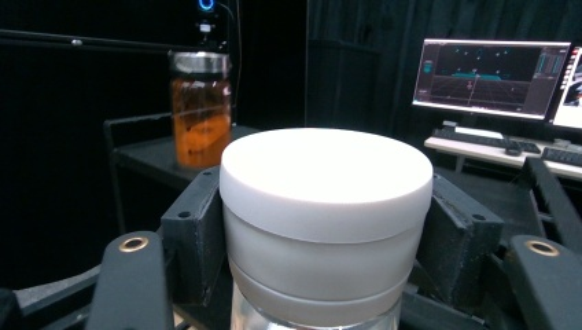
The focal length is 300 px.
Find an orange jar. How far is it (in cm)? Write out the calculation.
Location: (201, 109)
Edges: (172, 111), (230, 109)
Span in pixels = sqrt((230 - 172)^2 + (111 - 109)^2) = 58 px
True span ≈ 5.4 cm
Depth = focal length * true span / span in pixels = 300 * 5.4 / 58 = 27.9 cm
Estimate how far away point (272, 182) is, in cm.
6.5
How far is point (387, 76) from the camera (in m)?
2.177
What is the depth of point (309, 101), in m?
1.721
